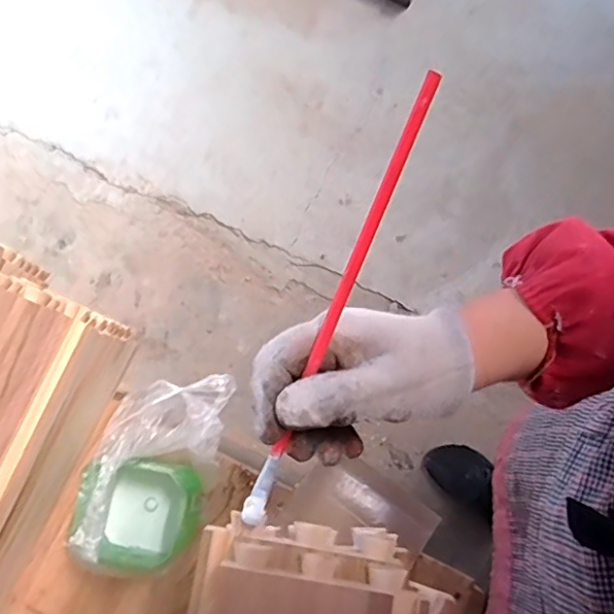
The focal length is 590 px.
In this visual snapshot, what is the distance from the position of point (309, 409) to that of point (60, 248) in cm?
127.2

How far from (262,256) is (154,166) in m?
0.36

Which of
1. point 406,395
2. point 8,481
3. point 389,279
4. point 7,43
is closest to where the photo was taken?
point 406,395

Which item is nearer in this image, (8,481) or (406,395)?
(406,395)

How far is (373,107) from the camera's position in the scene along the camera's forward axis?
1.46 meters

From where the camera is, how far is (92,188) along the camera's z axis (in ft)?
4.70

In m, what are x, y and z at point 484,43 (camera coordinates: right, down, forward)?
(0.484, -0.717, 1.599)

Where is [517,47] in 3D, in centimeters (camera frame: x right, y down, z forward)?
(56.6, -69.6, 157.6)

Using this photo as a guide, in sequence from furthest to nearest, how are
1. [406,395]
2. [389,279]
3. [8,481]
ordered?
[389,279] > [8,481] > [406,395]

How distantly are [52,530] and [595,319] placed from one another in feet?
1.67

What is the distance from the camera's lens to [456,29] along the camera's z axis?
159.8cm

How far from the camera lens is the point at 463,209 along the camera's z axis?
137.5 centimetres

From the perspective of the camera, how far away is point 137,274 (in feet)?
4.57

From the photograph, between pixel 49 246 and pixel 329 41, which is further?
pixel 329 41

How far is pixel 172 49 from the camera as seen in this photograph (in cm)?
152.7

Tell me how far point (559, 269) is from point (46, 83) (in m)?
1.52

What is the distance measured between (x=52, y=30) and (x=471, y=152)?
1.13 m

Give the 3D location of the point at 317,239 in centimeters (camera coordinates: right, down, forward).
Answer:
(2.5, -15.7, 136.7)

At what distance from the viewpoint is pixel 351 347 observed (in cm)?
31.0

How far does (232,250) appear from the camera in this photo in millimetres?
1388

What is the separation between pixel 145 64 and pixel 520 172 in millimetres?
992

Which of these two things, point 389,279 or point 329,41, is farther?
point 329,41

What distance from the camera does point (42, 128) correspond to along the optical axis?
1456 millimetres
